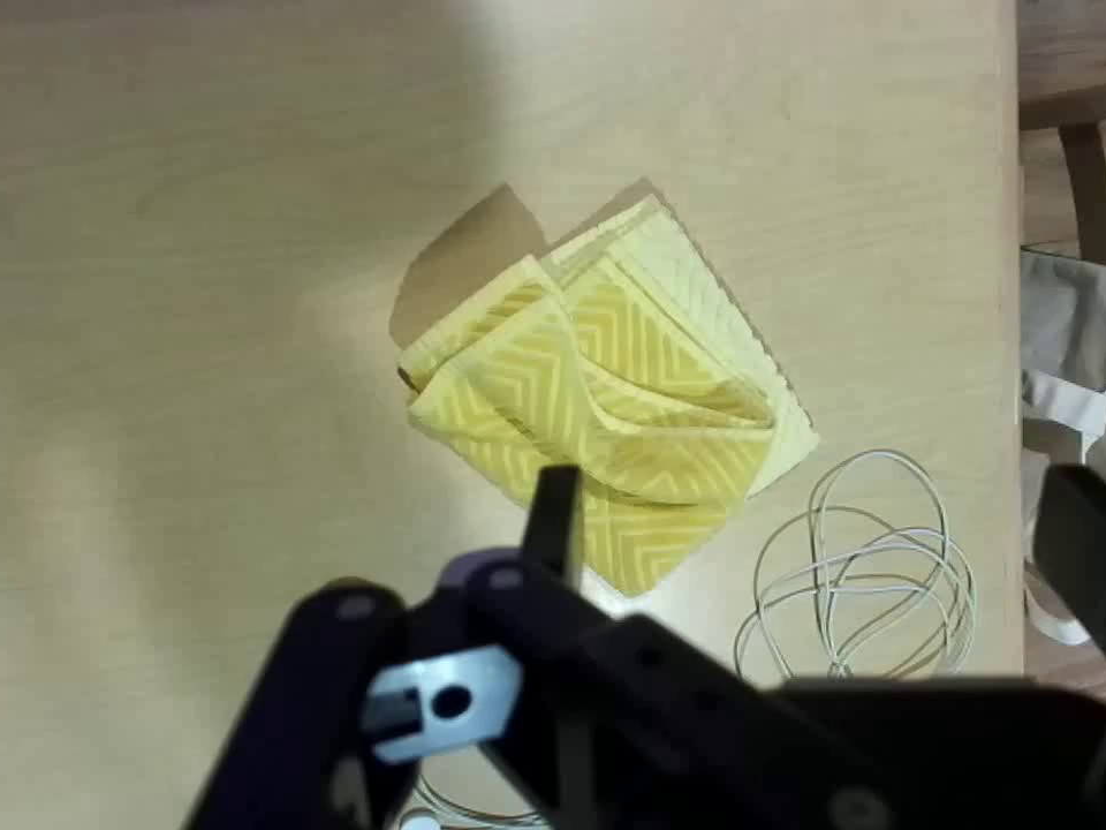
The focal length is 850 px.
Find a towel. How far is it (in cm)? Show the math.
Pixel: (598, 367)
Opposite edges: (505, 269), (708, 536)
Apparent size = sqrt((708 - 505)^2 + (536 - 269)^2) = 335 px
Physical size: about 21.1 cm
Depth = focal length * physical size / apparent size = 850 * 21.1 / 335 = 53.5 cm
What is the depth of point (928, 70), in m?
0.549
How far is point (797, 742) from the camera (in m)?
0.077
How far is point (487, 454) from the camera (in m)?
0.510
